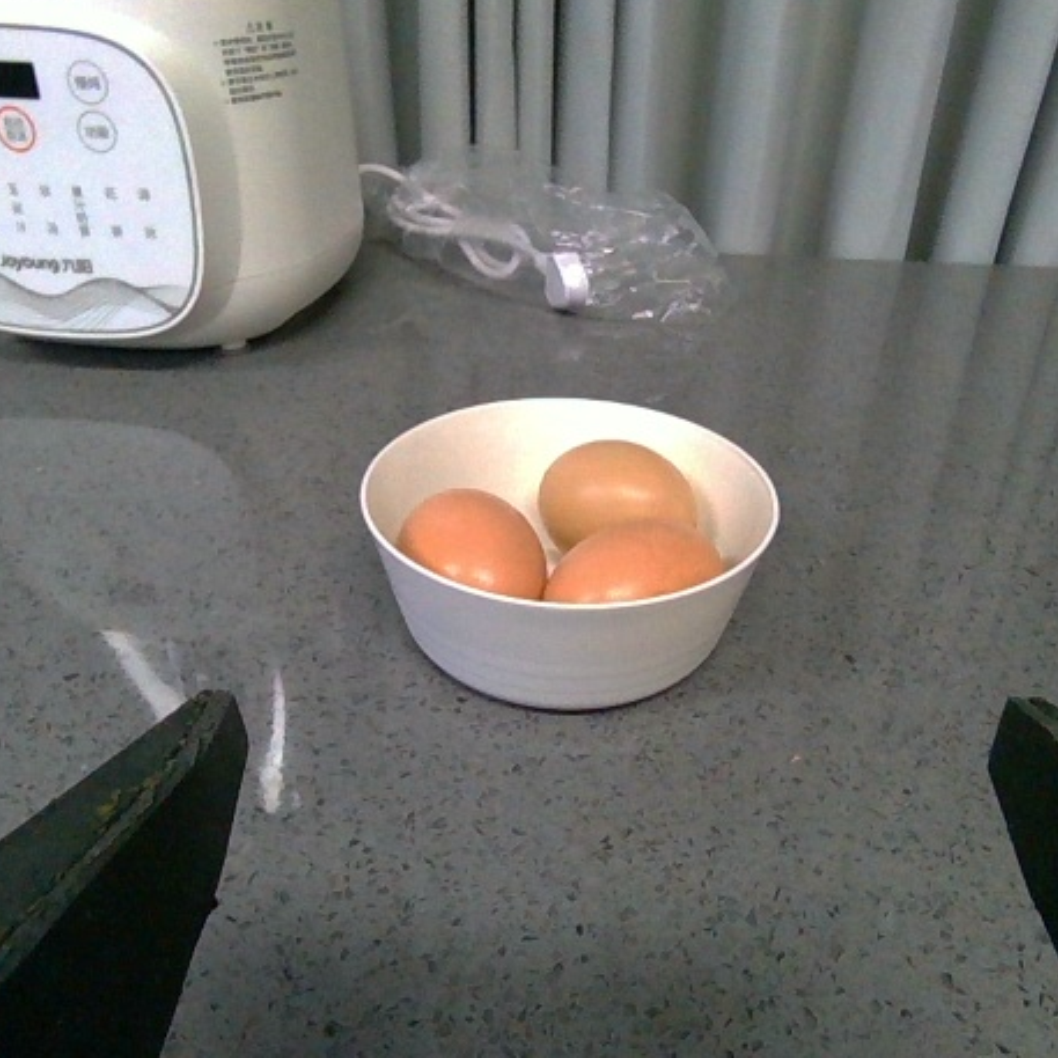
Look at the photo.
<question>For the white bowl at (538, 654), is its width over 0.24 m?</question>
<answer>nope</answer>
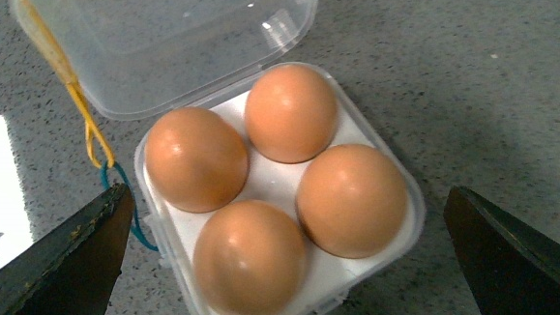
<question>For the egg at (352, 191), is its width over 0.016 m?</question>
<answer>yep</answer>
